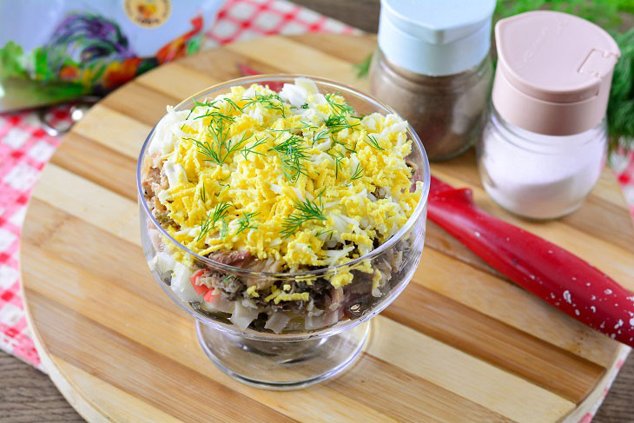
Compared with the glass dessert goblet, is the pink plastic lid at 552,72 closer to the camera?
no

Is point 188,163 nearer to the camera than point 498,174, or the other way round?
Point 188,163 is nearer the lens.

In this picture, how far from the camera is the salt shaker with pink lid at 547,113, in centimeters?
About 48 cm.

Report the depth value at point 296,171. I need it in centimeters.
Maybe 42 cm.

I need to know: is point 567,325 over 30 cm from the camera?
yes

